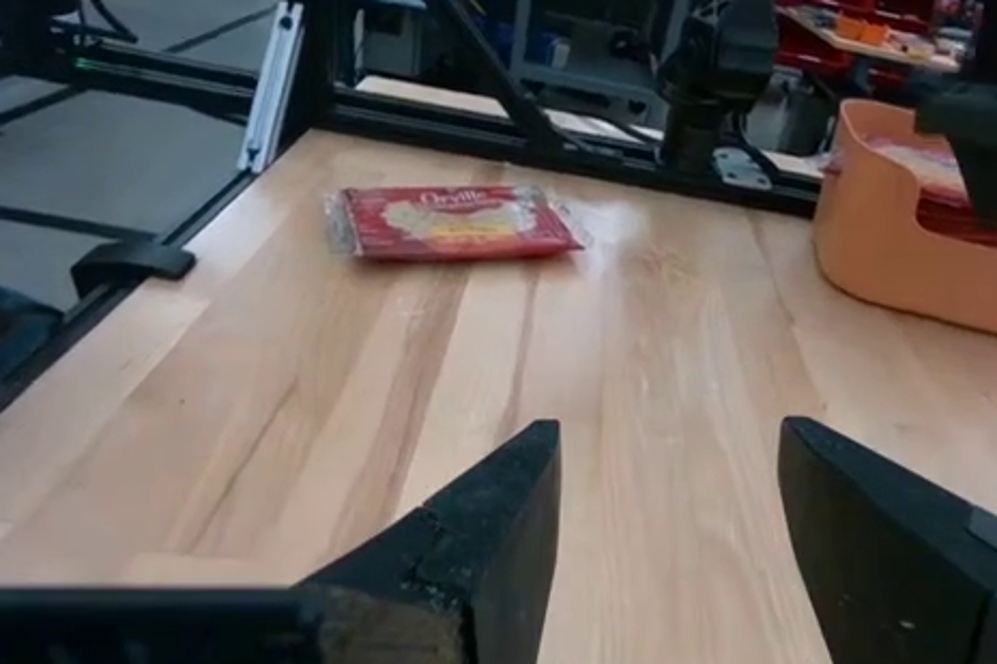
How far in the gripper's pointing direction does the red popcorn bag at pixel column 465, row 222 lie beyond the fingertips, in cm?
39.9 cm along the approach axis.
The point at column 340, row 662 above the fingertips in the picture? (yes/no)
No.
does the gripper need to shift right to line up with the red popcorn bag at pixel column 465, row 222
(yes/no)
No
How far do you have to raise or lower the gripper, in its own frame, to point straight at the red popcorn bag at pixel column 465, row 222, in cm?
The gripper should go 5.1 cm down.
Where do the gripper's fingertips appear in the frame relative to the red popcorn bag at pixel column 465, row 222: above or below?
In the frame, the gripper's fingertips are below the red popcorn bag at pixel column 465, row 222.
